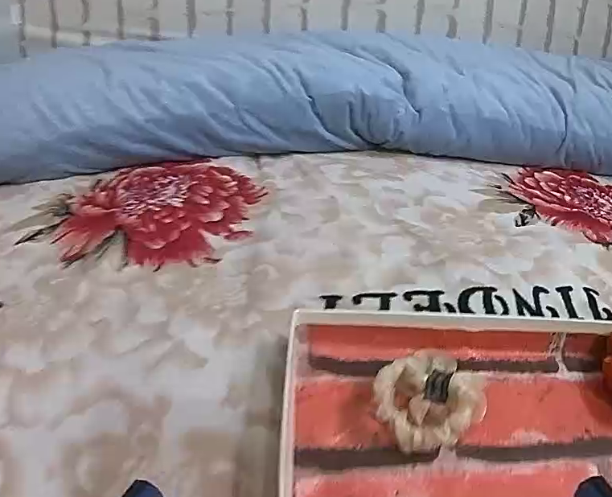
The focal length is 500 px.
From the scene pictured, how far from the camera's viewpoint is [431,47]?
0.80 m

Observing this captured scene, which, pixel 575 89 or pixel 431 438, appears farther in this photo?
pixel 575 89

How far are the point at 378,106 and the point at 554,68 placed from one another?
36.9 centimetres

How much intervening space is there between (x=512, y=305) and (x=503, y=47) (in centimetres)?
65.8

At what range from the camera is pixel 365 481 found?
26.1cm

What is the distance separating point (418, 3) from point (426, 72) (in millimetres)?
395

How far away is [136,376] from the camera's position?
0.34 meters

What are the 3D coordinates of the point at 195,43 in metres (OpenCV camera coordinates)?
(-0.203, -0.375, 0.833)

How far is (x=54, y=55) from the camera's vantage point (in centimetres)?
80.5

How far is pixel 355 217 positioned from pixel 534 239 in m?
0.20

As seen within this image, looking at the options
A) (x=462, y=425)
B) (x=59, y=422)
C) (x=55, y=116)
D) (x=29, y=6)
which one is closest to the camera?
(x=462, y=425)

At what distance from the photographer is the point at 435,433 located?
0.904 ft

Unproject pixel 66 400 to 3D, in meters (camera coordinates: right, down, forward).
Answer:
(-0.175, 0.100, 0.316)

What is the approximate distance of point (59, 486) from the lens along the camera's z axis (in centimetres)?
25.5

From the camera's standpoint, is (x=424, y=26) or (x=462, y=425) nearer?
(x=462, y=425)

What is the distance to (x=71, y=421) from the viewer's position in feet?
0.98

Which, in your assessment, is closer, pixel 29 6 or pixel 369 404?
pixel 369 404

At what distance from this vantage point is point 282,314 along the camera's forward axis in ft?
1.31

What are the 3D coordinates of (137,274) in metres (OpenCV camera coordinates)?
(-0.161, 0.020, 0.456)

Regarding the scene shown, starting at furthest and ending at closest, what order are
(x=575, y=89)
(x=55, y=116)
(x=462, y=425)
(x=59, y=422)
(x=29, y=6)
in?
(x=29, y=6)
(x=575, y=89)
(x=55, y=116)
(x=59, y=422)
(x=462, y=425)

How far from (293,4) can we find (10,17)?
0.66 meters

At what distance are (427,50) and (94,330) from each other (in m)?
0.68

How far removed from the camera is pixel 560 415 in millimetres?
302
